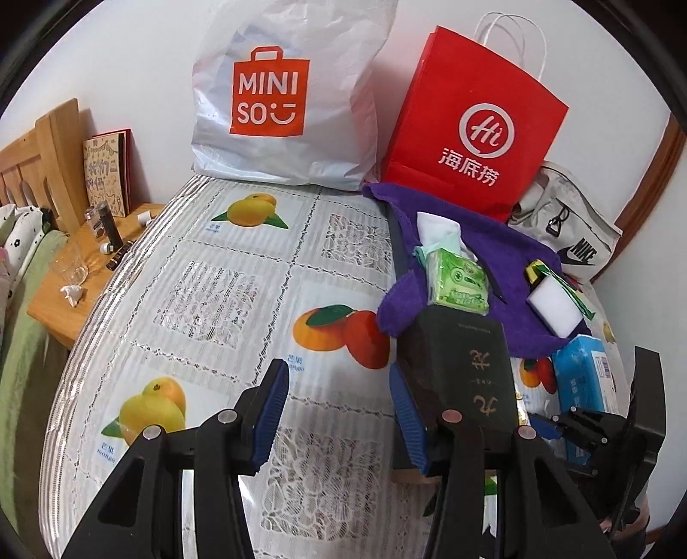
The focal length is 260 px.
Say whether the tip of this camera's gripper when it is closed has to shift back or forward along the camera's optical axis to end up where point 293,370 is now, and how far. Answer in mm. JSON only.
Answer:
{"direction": "forward", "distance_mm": 61}

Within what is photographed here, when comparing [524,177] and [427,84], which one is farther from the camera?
[524,177]

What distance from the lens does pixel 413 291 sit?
0.701 feet

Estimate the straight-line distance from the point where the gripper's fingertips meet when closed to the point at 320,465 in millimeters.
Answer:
83

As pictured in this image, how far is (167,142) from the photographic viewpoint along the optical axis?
0.397 m

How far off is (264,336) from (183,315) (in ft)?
0.239

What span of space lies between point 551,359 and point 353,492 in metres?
0.298

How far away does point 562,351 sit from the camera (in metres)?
0.241

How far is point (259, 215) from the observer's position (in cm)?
28.1

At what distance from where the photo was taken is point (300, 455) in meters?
0.155

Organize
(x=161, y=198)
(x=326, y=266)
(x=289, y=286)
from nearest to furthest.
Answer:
(x=289, y=286) < (x=326, y=266) < (x=161, y=198)

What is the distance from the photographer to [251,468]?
6.3 centimetres

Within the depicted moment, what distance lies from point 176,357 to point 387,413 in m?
0.168

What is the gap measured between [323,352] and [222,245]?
148 millimetres

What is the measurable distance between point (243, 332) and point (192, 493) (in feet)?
0.432

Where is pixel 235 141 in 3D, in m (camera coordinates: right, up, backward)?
(-0.120, 0.182, -0.250)

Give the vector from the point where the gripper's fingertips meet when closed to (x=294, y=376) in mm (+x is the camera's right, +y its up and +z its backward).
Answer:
(-33, -23, -59)

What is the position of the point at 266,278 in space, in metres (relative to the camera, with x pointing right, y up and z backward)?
(-0.066, 0.018, -0.234)

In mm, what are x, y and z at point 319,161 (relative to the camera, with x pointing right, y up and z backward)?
(-23, 163, -282)

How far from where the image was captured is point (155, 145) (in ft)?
1.311

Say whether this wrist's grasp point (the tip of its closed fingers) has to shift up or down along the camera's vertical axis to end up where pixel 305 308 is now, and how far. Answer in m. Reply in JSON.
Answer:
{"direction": "up", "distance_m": 0.026}

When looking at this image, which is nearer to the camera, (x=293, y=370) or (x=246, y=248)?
(x=293, y=370)

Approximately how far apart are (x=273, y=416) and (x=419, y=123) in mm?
366

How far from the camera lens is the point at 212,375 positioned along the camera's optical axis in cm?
17.2

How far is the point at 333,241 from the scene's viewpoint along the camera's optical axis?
283mm

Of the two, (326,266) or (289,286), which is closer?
(289,286)

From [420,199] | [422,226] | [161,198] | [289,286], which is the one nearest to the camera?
[289,286]
